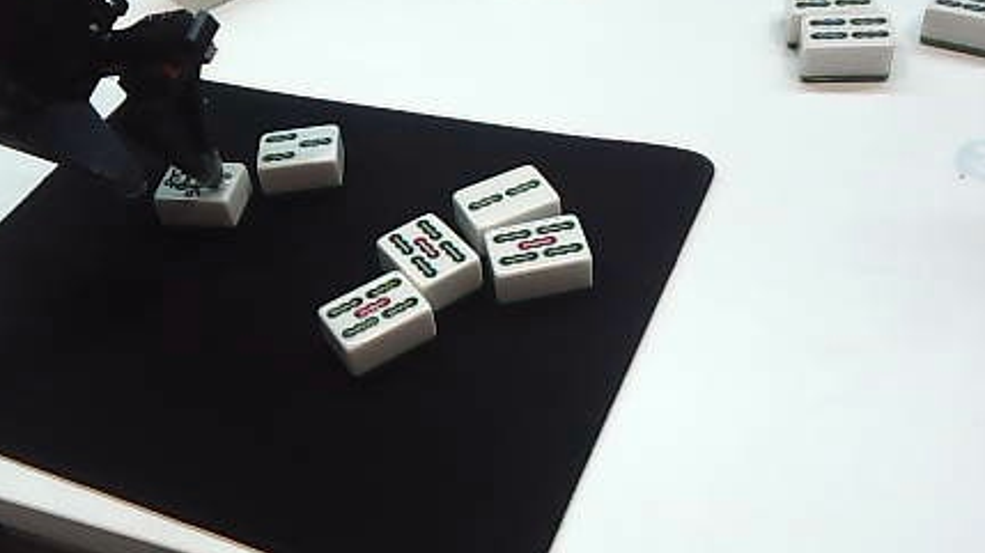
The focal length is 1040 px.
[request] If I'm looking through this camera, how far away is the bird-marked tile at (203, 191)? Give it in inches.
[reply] 21.6 inches
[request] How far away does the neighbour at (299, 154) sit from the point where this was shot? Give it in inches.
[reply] 21.9 inches
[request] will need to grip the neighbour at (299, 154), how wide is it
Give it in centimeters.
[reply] 4.7 centimeters
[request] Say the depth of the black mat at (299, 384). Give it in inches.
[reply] 18.6 inches
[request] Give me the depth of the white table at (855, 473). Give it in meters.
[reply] 0.394 meters
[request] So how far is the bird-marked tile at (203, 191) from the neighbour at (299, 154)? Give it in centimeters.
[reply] 5.5 centimeters
